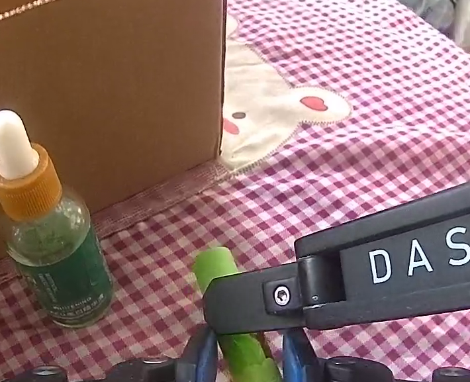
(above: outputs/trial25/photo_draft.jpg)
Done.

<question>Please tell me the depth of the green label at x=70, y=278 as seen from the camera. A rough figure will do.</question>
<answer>16 centimetres</answer>
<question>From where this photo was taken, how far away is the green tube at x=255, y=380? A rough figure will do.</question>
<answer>14 centimetres</answer>
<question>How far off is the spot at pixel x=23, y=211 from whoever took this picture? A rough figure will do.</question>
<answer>14 centimetres</answer>
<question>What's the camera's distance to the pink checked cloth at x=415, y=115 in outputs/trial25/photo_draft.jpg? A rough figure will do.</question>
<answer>28 centimetres</answer>
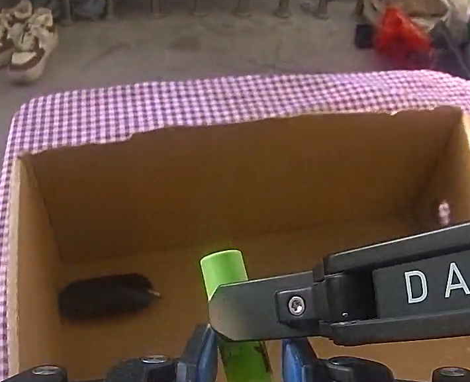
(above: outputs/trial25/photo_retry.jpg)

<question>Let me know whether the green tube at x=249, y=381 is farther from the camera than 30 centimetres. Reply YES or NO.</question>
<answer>NO</answer>
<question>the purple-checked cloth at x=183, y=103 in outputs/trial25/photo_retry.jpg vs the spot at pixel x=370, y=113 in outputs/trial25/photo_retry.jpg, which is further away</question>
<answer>The purple-checked cloth at x=183, y=103 in outputs/trial25/photo_retry.jpg</answer>
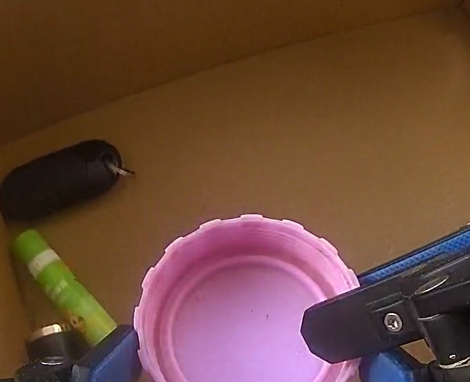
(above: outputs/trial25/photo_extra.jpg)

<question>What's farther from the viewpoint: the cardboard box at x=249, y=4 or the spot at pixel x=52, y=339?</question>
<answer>The cardboard box at x=249, y=4</answer>
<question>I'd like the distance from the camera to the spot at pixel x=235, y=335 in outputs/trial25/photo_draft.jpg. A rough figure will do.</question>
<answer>14 centimetres</answer>
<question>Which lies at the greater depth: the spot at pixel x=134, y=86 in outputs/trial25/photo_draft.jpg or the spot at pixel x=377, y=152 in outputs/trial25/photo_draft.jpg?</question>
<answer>The spot at pixel x=377, y=152 in outputs/trial25/photo_draft.jpg</answer>
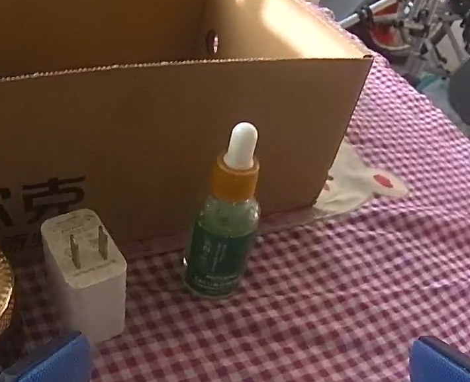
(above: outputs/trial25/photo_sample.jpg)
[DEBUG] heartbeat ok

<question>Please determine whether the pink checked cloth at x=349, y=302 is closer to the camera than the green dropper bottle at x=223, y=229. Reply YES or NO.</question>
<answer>NO</answer>
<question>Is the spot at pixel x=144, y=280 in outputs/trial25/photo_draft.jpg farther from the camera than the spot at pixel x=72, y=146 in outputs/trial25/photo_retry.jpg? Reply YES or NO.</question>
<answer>NO</answer>
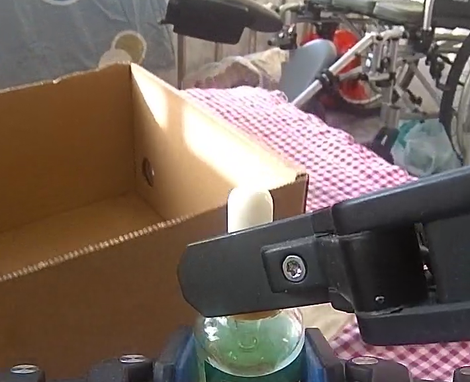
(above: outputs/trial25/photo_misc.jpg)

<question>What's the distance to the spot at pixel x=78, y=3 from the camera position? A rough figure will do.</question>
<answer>141 centimetres</answer>
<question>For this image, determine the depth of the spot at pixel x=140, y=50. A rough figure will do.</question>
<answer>159 centimetres</answer>
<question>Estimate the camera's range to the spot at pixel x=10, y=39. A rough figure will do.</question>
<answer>135 centimetres</answer>
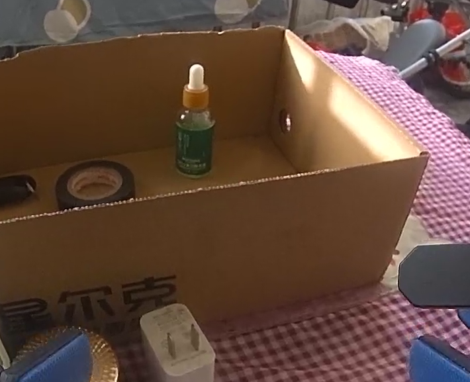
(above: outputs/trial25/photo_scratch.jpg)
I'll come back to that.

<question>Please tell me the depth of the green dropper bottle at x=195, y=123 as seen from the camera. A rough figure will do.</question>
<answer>39 centimetres</answer>
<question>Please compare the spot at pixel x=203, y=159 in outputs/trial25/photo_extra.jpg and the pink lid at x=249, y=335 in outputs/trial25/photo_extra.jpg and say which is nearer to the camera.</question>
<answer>The pink lid at x=249, y=335 in outputs/trial25/photo_extra.jpg</answer>
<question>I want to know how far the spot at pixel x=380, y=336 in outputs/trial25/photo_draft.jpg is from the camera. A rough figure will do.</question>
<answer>19 centimetres</answer>
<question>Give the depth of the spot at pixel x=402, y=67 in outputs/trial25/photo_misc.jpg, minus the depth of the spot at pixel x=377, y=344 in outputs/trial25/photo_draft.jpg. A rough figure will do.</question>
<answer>99 centimetres</answer>
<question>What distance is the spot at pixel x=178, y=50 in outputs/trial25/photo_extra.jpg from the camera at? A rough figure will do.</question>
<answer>23 centimetres</answer>
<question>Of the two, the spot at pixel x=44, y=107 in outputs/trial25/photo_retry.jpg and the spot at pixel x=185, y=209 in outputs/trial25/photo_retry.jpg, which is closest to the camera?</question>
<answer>The spot at pixel x=185, y=209 in outputs/trial25/photo_retry.jpg</answer>
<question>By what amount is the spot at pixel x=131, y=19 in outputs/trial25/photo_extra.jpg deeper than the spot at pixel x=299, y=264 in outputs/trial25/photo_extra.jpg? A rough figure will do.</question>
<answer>5 centimetres</answer>
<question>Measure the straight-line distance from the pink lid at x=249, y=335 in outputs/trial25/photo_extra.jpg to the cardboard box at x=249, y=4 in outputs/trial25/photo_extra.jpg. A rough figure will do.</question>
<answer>15 centimetres</answer>
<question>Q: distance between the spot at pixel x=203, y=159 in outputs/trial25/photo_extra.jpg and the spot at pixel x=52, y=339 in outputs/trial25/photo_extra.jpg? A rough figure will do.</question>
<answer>11 centimetres</answer>
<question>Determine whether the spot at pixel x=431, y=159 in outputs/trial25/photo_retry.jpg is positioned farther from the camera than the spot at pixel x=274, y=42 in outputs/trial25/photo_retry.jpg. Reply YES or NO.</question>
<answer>NO</answer>
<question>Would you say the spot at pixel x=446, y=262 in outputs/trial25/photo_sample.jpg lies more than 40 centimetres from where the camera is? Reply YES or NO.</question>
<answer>NO</answer>
